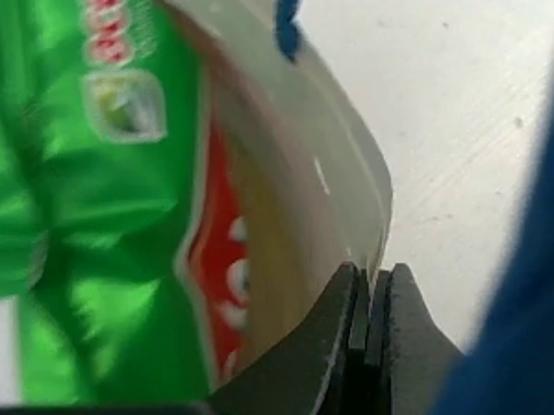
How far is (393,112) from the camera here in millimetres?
369

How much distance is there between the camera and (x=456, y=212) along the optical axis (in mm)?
359

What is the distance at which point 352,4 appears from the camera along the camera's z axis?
0.378 metres

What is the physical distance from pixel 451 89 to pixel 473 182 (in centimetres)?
5.0

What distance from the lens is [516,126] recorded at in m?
0.356

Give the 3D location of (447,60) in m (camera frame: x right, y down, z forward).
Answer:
(0.088, -0.077, 0.366)

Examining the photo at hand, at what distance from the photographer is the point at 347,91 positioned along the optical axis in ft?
1.232

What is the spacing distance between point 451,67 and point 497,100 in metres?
0.030

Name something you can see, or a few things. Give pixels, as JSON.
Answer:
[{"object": "green-and-white packet", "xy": [47, 171]}]

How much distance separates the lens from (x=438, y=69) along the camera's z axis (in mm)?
367

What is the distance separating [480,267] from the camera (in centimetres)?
35.4

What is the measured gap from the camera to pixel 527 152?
13.96 inches

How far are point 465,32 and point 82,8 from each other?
0.685ft

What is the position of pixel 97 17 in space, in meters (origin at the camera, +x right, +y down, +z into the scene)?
(-0.053, -0.057, 0.229)
